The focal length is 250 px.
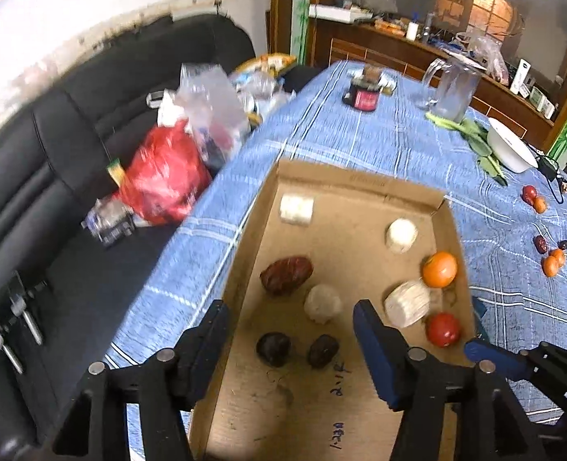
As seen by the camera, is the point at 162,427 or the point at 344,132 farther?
the point at 344,132

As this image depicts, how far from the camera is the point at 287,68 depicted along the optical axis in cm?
101.0

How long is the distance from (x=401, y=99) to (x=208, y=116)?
0.495 meters

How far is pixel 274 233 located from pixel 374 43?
1068 mm

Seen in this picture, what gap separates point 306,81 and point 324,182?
37.24 inches

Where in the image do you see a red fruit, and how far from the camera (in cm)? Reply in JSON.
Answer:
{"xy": [443, 329], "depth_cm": 17.2}

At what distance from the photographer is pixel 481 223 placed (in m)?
0.276

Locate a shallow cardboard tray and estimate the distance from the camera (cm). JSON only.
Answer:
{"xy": [358, 185], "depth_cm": 27.1}

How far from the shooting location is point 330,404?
0.156 meters

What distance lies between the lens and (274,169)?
26.2 centimetres

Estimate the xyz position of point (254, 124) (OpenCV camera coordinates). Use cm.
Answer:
(-10.0, -35.7, 79.8)

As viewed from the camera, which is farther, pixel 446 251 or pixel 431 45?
pixel 431 45

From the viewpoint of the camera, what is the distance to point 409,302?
0.582 feet

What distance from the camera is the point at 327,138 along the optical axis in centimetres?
34.9

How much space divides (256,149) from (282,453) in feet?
1.091

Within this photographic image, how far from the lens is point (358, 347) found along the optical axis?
18.4 centimetres

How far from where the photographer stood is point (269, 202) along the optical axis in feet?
0.870

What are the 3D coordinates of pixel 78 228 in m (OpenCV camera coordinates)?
(-0.707, -0.014, 0.655)

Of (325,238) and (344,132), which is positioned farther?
(344,132)
